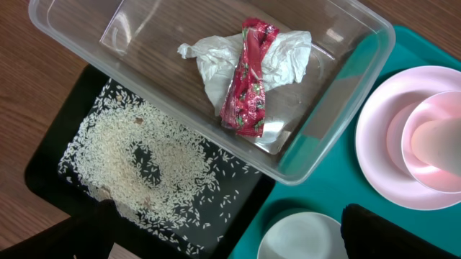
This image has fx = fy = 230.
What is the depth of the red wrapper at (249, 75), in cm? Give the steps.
Physical size ≈ 13.4 cm
Endpoints: (240, 134), (258, 18)
Apparent size = √((258 − 240)² + (134 − 18)²) = 117 px
Distance from the camera = focal length × physical size / apparent size = 230 × 13.4 / 117 = 26.3 cm
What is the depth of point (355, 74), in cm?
24.9
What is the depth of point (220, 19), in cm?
31.7
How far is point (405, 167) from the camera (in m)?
0.28
